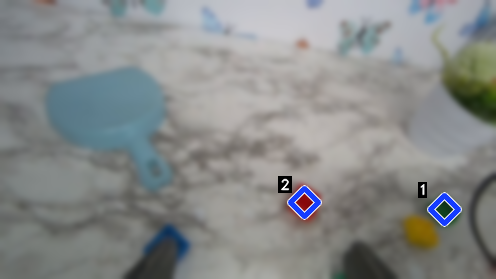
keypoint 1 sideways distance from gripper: Right: 28.2 cm
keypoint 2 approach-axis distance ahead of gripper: 16.4 cm
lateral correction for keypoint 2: Right
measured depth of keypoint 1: 35.0 cm
